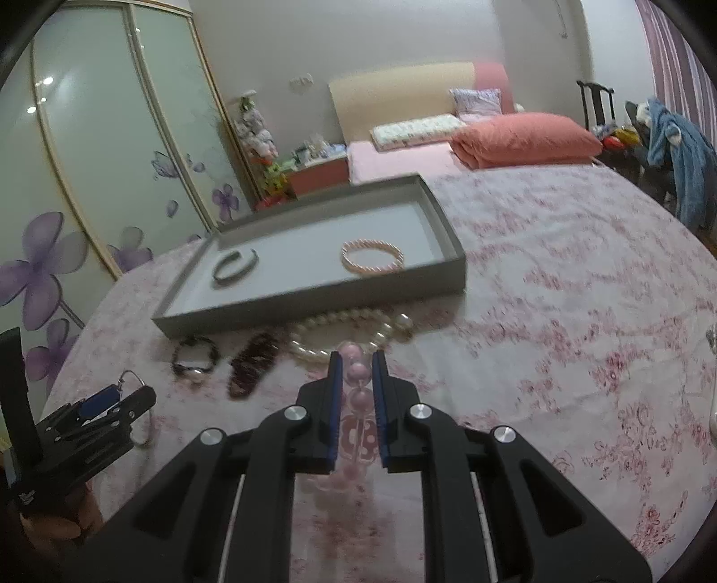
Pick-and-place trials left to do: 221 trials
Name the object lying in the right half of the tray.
A pink beaded bracelet
Compute the depth of the silver cuff at pixel (235, 265) in camera coordinates. (in centimeters)
~35.0 cm
How far away from the viewer does the gray tray at pixel (313, 309) sit in centimeters?
~22.9 cm
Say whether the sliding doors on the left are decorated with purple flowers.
Yes, they are
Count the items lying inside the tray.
There are two items inside the tray.
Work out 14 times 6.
84
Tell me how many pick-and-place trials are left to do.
There are 221 trials left to do.
